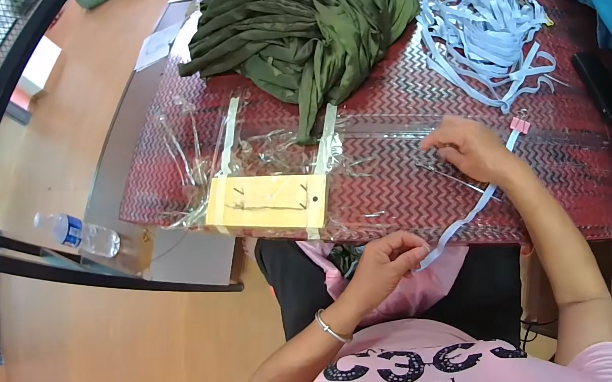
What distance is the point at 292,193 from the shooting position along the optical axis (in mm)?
471

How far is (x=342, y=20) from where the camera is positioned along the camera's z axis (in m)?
0.429

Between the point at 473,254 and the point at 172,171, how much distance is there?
0.608 metres

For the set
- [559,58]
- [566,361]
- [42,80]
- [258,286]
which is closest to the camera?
[566,361]

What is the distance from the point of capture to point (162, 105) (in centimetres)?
64.8

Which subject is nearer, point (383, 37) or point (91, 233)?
point (383, 37)

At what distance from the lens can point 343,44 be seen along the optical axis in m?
0.437

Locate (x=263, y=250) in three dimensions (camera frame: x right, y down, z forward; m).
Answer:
(-0.087, 0.121, 0.622)

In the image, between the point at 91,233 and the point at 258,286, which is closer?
the point at 91,233

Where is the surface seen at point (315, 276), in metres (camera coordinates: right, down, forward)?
(0.016, 0.164, 0.581)

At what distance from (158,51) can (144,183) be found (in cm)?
47.7

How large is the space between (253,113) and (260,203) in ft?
0.606

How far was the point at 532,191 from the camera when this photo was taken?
308mm

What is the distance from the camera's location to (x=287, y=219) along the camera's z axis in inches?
18.47

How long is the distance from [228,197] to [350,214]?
7.84 inches

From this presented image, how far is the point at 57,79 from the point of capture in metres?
1.836

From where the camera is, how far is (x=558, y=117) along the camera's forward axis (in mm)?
401

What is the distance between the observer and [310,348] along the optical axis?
372 mm

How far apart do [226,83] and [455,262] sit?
556 millimetres

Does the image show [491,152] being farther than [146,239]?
No

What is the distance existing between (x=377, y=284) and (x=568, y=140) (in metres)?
0.414

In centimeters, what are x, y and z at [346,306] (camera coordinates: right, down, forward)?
(4.9, 14.4, 36.9)

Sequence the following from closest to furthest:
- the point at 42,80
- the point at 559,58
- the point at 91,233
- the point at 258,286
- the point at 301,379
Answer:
the point at 301,379 → the point at 559,58 → the point at 91,233 → the point at 258,286 → the point at 42,80
